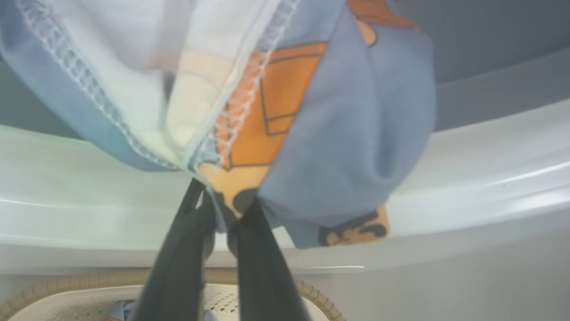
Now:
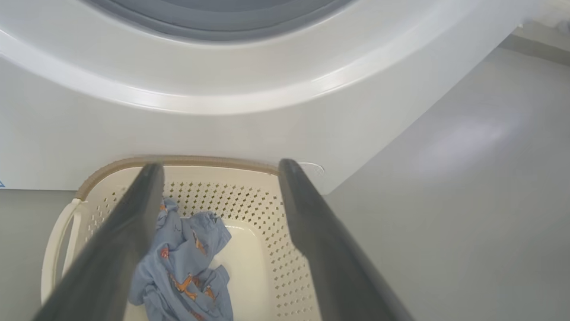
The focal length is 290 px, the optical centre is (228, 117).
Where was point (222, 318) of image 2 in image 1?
out of view
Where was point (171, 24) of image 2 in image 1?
moved
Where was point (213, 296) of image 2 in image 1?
out of view
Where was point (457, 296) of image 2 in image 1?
out of view
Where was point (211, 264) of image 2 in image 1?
out of view
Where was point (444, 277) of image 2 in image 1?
out of view
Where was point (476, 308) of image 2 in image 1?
out of view
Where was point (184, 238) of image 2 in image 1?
out of view
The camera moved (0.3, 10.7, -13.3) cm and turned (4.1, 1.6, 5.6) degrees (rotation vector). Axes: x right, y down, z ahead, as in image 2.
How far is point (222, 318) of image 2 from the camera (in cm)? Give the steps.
Match in image 1: out of view, so can't triangulate
Depth by eye ≈ 33.0 cm
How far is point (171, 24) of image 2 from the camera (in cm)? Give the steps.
Match in image 1: it moved, so can't triangulate
Depth by eye ≈ 23.2 cm
